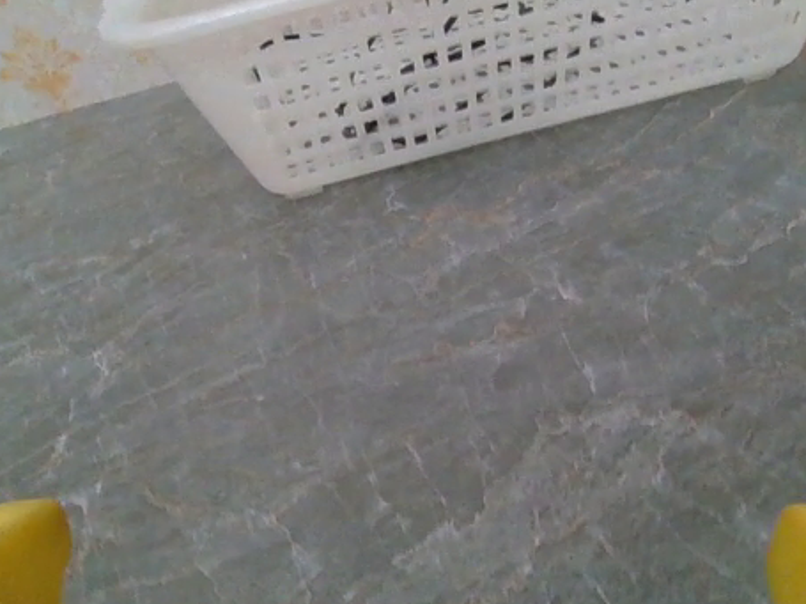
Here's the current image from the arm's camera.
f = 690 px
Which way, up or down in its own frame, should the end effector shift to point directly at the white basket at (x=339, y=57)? It's up.
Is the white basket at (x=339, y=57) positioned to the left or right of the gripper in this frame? For the white basket at (x=339, y=57), it's left.
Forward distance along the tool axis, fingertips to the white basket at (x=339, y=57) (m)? 0.222 m or so.
